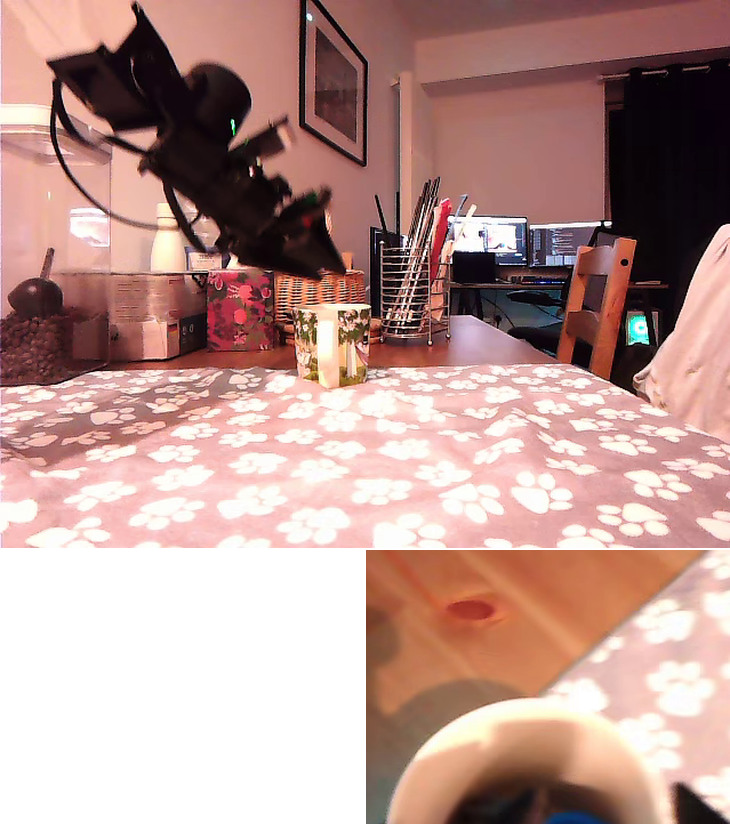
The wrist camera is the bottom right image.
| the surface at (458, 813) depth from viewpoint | 210 mm |
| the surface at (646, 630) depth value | 310 mm |
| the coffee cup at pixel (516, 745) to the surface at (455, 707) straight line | 87 mm |
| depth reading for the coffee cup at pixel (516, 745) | 200 mm |
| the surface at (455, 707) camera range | 280 mm |
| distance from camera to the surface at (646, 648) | 303 mm |
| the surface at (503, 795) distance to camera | 225 mm |
